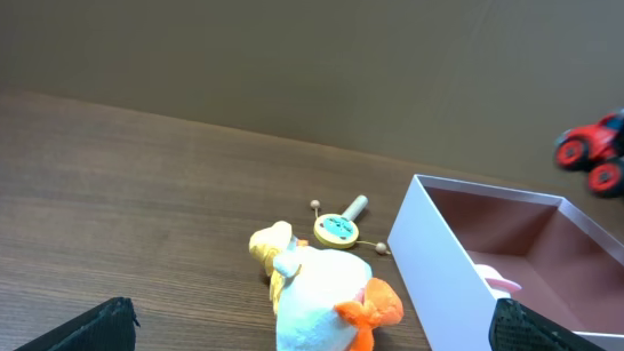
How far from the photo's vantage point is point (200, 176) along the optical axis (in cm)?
46.0

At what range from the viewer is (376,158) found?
0.627 meters

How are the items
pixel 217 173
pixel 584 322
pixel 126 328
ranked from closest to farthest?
pixel 126 328 → pixel 584 322 → pixel 217 173

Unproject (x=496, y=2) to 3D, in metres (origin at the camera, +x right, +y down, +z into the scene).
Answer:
(0.262, -0.245, 0.525)

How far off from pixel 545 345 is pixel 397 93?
549 mm

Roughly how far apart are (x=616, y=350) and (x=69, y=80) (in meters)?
0.700

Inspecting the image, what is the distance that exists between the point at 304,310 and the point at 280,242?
7.9cm

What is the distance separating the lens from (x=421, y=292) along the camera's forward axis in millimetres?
336

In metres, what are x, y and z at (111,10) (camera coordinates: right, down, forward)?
(-0.277, -0.227, 0.516)

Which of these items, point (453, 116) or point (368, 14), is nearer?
point (368, 14)

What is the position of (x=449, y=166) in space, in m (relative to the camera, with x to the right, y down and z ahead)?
(0.246, -0.016, 0.659)

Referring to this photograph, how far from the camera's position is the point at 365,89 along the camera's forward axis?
585 millimetres

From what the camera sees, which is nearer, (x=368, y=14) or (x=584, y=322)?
(x=584, y=322)

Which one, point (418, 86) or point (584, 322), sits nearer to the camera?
point (584, 322)

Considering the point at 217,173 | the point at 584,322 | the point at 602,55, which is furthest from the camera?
the point at 602,55

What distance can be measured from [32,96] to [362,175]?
50.4 centimetres

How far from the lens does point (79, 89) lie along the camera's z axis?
568mm

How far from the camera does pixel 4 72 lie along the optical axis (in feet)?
1.812

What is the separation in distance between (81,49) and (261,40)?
0.260 metres

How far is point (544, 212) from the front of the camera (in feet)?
1.369

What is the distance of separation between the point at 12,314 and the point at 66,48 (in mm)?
425

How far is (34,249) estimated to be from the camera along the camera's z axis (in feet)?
1.007

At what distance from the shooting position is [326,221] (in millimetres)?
418
